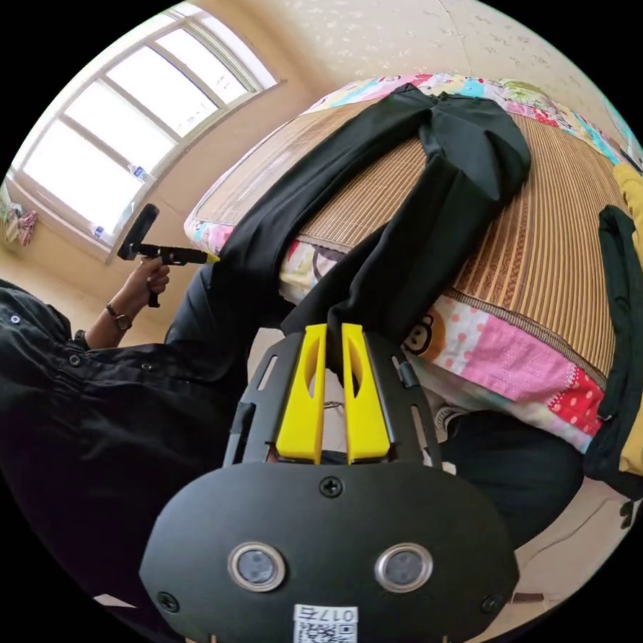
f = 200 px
### Along the viewing direction, how far away is the point at (293, 427)? Reply in plain English.
2.5 in, roughly.

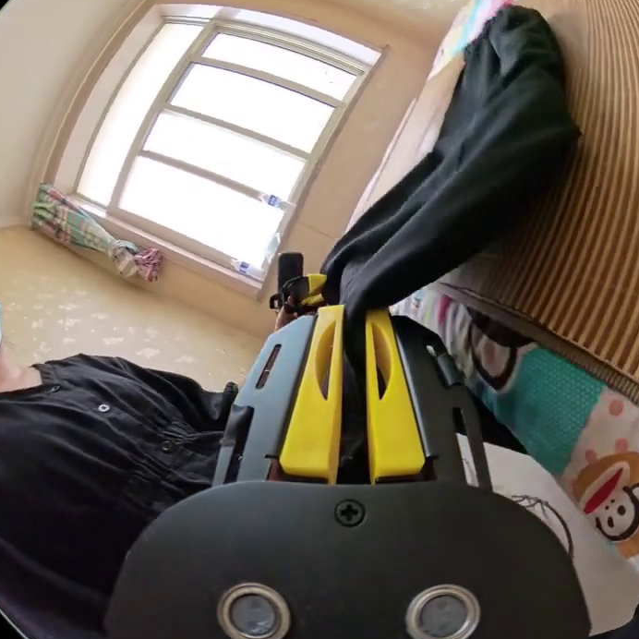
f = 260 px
### Along the viewing direction, how far away is the point at (141, 350)? Reply in plain English.
45.7 in, roughly.

